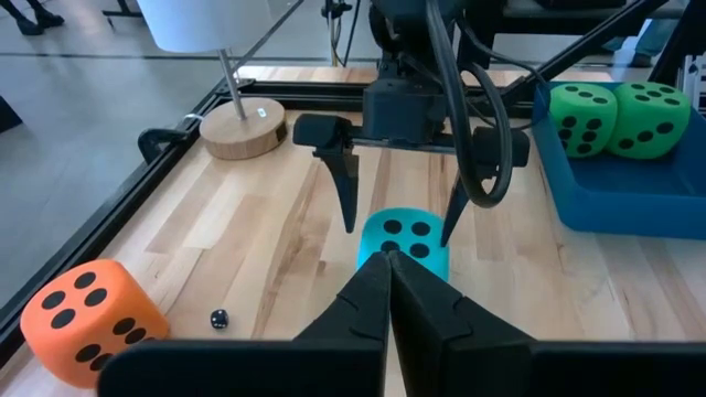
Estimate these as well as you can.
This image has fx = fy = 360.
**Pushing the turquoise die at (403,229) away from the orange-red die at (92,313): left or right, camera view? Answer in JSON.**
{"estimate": "right"}

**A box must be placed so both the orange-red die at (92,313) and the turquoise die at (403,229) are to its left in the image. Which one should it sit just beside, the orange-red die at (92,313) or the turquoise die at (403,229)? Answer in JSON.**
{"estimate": "the turquoise die"}

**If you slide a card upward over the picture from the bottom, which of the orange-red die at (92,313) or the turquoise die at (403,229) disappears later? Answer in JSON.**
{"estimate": "the turquoise die"}

